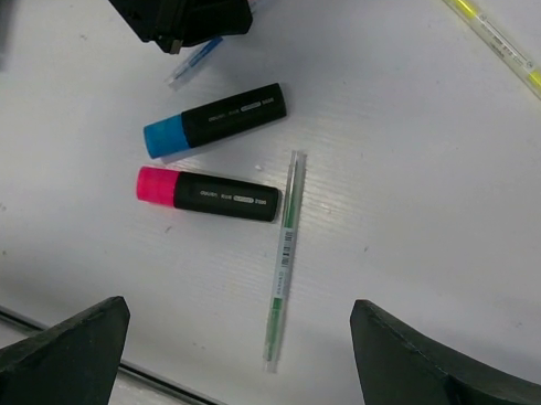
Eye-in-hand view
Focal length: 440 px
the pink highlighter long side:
4.1 inches.
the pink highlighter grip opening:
1.0 inches.
